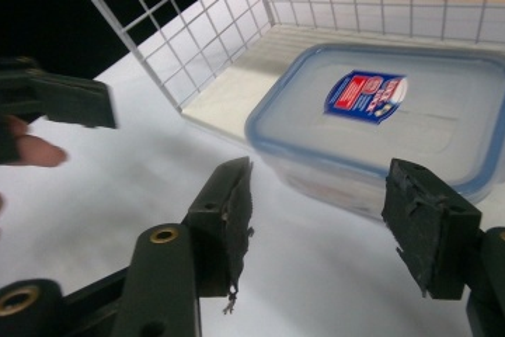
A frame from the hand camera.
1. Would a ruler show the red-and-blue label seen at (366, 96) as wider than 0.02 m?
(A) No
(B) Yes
(B)
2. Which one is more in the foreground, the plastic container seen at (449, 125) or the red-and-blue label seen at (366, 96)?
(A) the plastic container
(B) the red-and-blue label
(A)
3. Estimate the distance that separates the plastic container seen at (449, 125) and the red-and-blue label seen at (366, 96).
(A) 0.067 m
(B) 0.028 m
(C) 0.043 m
(C)
